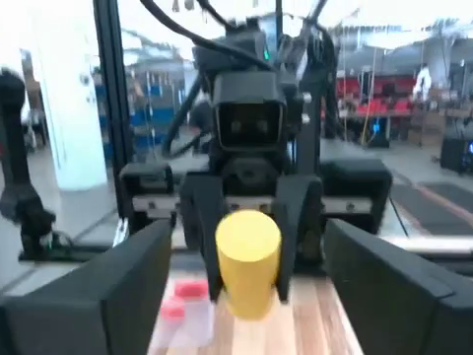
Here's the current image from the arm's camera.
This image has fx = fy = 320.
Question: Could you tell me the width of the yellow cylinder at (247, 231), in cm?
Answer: 2.8

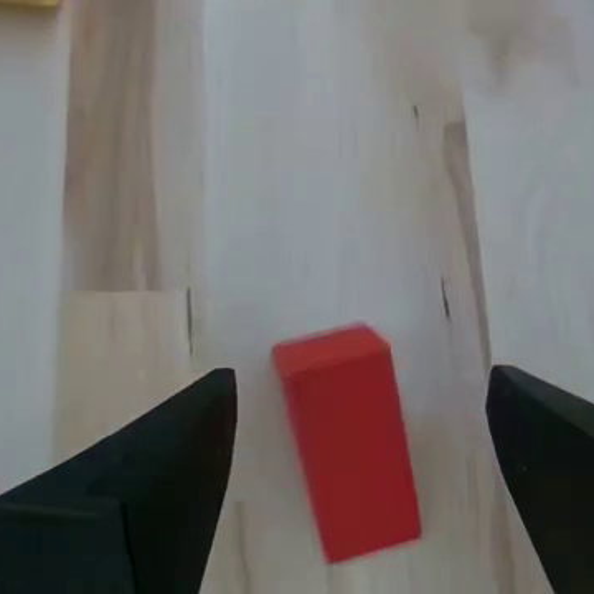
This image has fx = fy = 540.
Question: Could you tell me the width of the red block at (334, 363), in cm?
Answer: 2.7

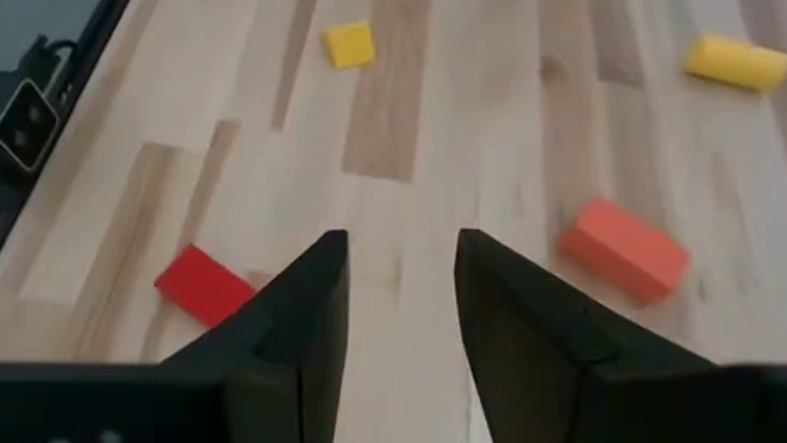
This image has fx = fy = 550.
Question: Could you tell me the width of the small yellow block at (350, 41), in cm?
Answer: 3.1

